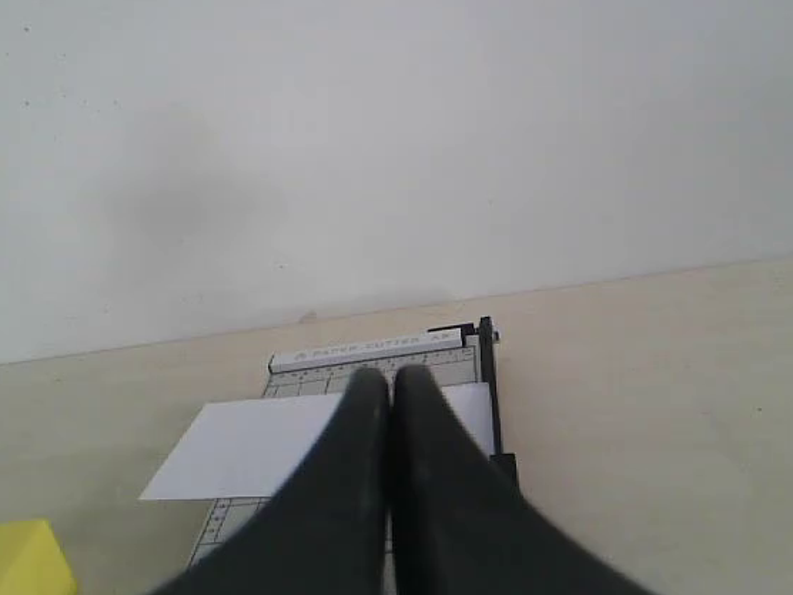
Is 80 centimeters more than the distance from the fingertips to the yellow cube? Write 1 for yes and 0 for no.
1
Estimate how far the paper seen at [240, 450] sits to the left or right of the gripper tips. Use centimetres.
10.5 left
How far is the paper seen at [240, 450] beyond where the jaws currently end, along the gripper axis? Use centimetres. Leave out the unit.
31.3
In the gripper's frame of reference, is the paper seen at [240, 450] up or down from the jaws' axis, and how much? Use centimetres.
24.9 down
